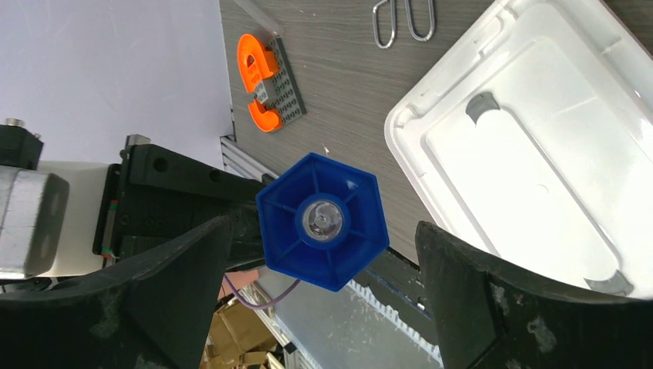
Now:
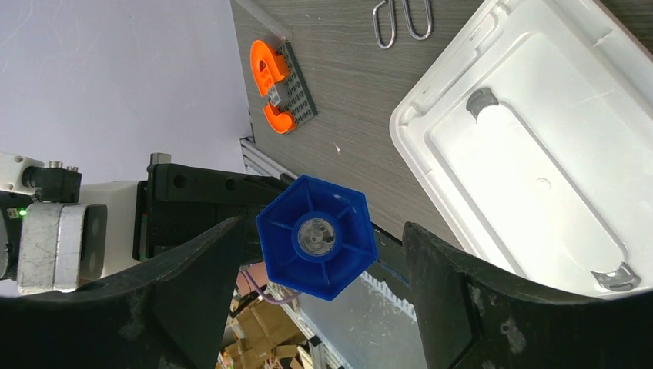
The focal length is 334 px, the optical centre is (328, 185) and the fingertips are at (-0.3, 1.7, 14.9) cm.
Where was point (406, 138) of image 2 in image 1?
[401, 141]
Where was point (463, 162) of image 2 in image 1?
[458, 166]
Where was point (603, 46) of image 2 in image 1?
[610, 54]
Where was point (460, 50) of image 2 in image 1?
[462, 53]
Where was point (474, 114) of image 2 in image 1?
[474, 118]
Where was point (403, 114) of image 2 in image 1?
[399, 116]
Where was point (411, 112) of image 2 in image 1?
[407, 114]
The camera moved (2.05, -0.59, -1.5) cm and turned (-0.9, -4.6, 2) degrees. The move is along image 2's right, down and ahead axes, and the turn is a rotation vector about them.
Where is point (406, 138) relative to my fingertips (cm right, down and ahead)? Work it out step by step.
Match in image 1: (401, 141)
Lens distortion: small
Corrected for the turn = (401, 141) rotated by (0.9, 4.6, -2) degrees = (428, 132)
Shift in x = 428 - 406 = 22 px
Pixels from centre = 428 - 328 = 100 px
Depth = (focal length · move right - pixels from centre · move ahead) / shift = (334 · 2.05 - 100 · (-1.5)) / 22 = (684.7 - (-150)) / 22 = 834.7 / 22 = 37.9 cm
Right of the camera = (x - centre x) · depth / focal length = (406 - 328) · 37.9 / 334 = 8.9 cm
Down from the camera = (y - centre y) · depth / focal length = (138 - 185) · 37.9 / 334 = -5.3 cm
Offset = (right, down, depth) - fingertips = (8.9, -5.3, 37.9) - (-0.3, 1.7, 14.9) = (9.2, -7.0, 23.0) cm
Between the fingers? no
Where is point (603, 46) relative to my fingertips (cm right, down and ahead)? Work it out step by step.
Match in image 1: (610, 54)
Lens distortion: small
Corrected for the turn = (610, 54) rotated by (0.9, 4.6, -2) degrees = (656, 27)
Shift in x = 656 - 603 = 53 px
Pixels from centre = 656 - 328 = 328 px
Depth = (focal length · move right - pixels from centre · move ahead) / shift = (334 · 2.05 - 328 · (-1.5)) / 53 = (684.7 - (-492)) / 53 = 1176.7 / 53 = 22.2 cm
Right of the camera ≈ 18.5 cm
Down from the camera ≈ -9.4 cm
Offset = (right, down, depth) - fingertips = (18.5, -9.4, 22.2) - (-0.3, 1.7, 14.9) = (18.8, -11.1, 7.3) cm
Between the fingers? no
